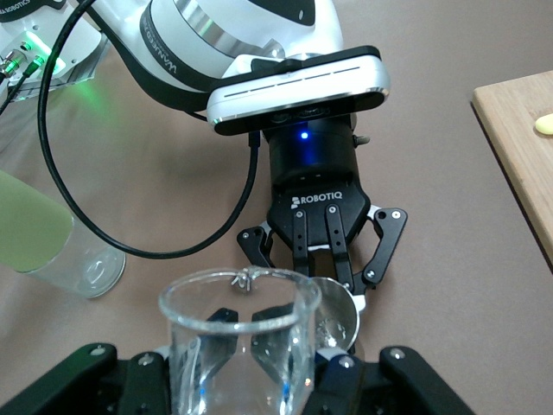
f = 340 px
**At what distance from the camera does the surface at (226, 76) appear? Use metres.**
0.245m

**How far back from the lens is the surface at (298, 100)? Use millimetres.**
205mm

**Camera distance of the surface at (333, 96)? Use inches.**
7.9in

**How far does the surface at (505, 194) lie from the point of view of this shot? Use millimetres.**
308mm

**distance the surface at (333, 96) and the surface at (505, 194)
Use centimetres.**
21.4cm

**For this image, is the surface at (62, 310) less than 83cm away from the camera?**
yes

